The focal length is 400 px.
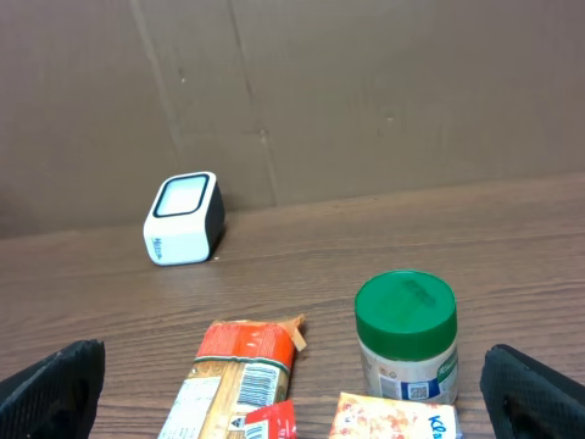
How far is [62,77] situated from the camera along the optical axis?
0.626 metres

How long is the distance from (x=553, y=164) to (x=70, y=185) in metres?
0.796

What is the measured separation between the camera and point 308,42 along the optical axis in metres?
0.540

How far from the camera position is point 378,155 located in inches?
23.37

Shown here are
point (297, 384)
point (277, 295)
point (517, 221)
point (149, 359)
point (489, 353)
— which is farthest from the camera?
point (517, 221)

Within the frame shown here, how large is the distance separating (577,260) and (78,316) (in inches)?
21.76

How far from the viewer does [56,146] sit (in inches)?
27.09

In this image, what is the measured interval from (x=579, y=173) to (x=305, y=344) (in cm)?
48.1

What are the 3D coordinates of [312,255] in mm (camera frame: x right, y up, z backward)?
(25, -45, -497)

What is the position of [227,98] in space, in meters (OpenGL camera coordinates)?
(-0.098, 0.183, -0.595)

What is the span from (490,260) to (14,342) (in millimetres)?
541

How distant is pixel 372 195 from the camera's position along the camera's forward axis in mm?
623

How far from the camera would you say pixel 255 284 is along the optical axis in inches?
18.21

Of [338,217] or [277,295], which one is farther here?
[338,217]

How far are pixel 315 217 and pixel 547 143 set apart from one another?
34.1 centimetres

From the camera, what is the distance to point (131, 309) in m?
0.468

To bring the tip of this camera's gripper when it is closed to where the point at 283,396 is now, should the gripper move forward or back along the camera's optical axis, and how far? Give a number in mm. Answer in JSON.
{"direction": "forward", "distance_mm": 203}

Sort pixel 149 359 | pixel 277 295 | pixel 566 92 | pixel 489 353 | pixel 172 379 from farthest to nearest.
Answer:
pixel 566 92 → pixel 277 295 → pixel 149 359 → pixel 172 379 → pixel 489 353

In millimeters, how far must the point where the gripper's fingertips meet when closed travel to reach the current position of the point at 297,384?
246

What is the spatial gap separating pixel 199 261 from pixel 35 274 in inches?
10.89

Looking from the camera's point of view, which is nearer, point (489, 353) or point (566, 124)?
point (489, 353)

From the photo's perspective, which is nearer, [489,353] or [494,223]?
[489,353]

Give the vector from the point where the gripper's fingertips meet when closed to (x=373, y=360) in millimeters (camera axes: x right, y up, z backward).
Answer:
(53, -58, -163)

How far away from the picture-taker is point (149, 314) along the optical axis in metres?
0.451

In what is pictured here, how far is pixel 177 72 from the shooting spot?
1.936 ft

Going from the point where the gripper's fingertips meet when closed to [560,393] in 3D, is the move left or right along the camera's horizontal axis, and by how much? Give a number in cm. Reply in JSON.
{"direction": "right", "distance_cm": 4.6}

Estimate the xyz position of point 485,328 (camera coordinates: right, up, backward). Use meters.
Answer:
(0.165, -0.093, -0.334)
